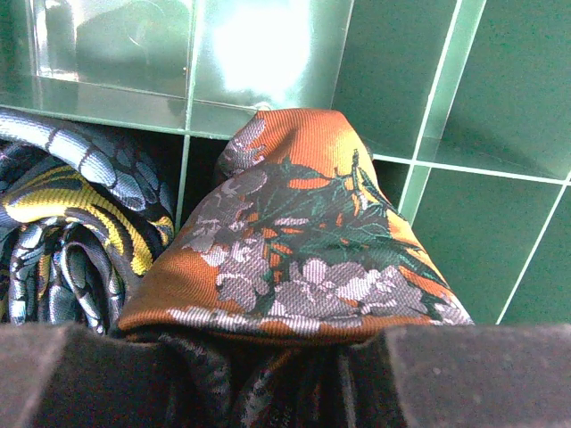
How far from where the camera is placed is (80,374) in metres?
0.031

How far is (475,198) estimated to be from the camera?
194 mm

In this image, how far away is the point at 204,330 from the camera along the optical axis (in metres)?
0.059

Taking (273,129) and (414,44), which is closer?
(273,129)

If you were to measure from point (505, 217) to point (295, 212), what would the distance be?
0.148m

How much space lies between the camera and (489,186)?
187 mm

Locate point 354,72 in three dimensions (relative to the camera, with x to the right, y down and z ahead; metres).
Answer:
(0.038, -0.082, 0.199)

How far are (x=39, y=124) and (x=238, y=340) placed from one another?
0.287 feet

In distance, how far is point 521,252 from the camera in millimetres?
174

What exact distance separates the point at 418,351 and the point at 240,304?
0.039 metres

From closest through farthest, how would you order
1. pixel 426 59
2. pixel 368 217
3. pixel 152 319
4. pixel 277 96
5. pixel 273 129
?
pixel 152 319, pixel 368 217, pixel 273 129, pixel 426 59, pixel 277 96

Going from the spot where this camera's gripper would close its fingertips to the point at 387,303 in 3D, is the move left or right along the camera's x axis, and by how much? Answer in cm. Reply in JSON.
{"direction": "right", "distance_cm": 2.4}

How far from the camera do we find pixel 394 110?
17.1 centimetres

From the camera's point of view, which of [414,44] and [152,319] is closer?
[152,319]

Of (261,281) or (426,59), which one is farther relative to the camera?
(426,59)

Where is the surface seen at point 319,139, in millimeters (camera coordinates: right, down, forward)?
(9, -23, 103)

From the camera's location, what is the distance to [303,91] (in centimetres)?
21.1

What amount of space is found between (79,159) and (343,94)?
0.153 m

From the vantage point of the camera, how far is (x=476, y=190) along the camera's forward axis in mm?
193

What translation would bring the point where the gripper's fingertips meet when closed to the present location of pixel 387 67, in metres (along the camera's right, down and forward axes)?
(0.056, -0.096, 0.028)

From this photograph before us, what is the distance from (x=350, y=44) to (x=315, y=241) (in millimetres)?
166

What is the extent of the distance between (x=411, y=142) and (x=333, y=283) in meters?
0.113

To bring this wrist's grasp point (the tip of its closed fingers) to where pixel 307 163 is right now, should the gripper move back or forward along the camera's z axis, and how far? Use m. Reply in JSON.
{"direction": "back", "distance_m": 0.052}

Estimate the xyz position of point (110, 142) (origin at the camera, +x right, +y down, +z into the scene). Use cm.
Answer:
(-5.8, -2.4, 11.3)

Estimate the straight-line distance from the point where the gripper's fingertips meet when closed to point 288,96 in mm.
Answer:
110

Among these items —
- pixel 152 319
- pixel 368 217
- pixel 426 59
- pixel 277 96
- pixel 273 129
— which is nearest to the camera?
pixel 152 319

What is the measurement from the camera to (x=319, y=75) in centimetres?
21.0
